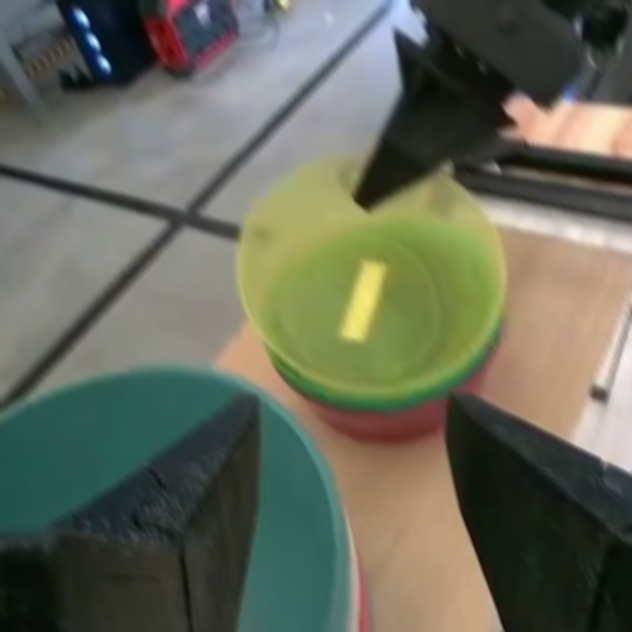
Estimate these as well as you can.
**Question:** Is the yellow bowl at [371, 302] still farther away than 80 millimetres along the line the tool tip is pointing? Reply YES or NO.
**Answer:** YES.

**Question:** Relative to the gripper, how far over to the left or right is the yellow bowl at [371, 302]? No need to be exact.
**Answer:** Centering the tool tip on the yellow bowl at [371, 302] calls for a sideways translation of 22 millimetres right.

